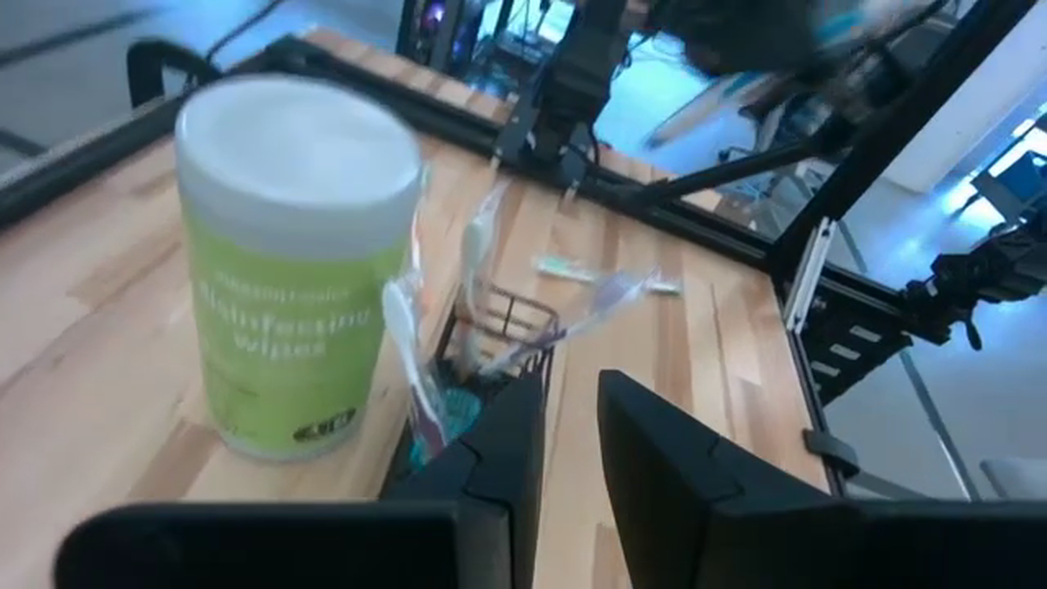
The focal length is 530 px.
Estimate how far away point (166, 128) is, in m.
0.53
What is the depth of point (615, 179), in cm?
73.3
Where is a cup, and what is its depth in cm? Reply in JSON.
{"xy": [296, 278], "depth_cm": 23.4}
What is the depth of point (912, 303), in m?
0.76
